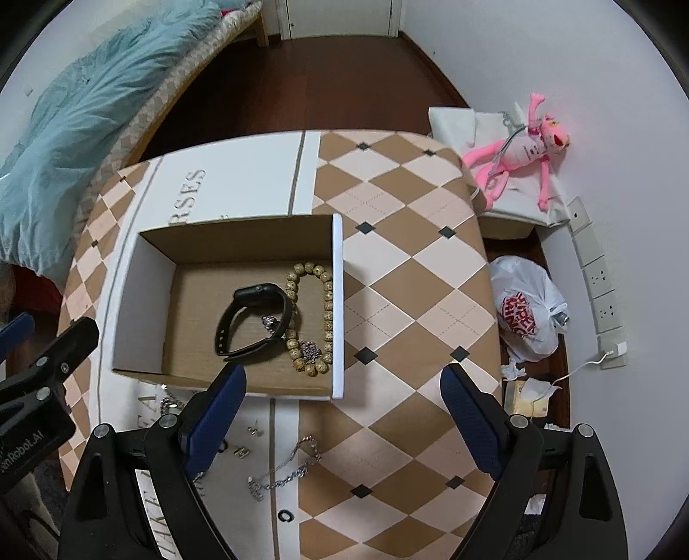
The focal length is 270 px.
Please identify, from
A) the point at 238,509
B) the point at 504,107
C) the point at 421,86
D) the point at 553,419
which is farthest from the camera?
the point at 421,86

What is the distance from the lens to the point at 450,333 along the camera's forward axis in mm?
219

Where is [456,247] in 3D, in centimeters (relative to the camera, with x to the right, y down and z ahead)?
(11.3, -4.6, 24.5)

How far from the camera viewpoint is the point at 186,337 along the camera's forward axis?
0.217 m

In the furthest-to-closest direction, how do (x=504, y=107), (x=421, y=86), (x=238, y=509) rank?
(x=421, y=86), (x=504, y=107), (x=238, y=509)

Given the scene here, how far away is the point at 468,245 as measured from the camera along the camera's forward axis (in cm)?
24.5

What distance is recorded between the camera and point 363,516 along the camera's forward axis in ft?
0.554

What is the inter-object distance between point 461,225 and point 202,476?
0.358m

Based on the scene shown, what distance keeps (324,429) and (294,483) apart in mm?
58

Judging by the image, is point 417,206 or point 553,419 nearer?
point 417,206

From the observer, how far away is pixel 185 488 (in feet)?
0.142

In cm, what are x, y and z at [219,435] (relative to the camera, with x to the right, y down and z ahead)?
(-4.4, 5.1, 7.8)

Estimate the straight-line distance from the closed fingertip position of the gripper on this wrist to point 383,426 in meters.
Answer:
0.103

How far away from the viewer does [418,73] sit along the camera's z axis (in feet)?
3.650

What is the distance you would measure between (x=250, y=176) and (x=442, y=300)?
0.248 metres

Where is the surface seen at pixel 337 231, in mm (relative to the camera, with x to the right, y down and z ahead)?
(-3, -40, 169)

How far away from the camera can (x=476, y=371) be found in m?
0.207

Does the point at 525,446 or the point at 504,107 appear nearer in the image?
the point at 525,446

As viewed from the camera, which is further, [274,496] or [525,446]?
[274,496]

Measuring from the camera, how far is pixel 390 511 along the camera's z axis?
170 mm

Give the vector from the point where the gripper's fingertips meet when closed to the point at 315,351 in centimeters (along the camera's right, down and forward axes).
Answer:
(-2.3, 1.0, 8.2)

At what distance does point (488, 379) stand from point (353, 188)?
233mm

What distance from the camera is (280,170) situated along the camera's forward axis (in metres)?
0.278

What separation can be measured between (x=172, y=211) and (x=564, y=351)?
3.067 feet

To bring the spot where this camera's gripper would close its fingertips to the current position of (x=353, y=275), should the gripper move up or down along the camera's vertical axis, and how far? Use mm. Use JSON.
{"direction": "up", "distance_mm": 52}

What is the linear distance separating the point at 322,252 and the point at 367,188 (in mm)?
99

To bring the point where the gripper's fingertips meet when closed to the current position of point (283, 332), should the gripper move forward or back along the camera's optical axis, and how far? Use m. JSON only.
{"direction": "forward", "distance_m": 0.074}
